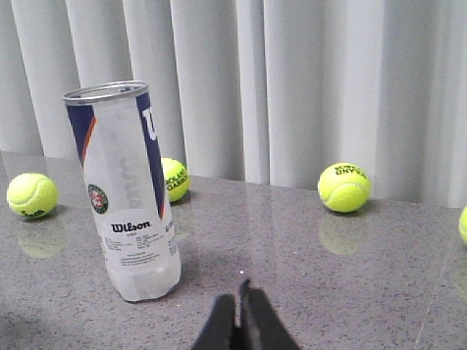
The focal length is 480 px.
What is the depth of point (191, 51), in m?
0.764
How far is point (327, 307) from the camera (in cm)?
46.0
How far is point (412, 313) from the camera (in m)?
0.443
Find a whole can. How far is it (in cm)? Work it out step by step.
Pixel: (110, 114)
Edge pixels: (89, 198), (165, 184)
Size in the image = sqrt((165 - 89)^2 + (198 - 184)^2) = 77 px
Actual size ≈ 7.1 cm
Depth = focal length * actual size / size in the image = 480 * 7.1 / 77 = 44.3 cm
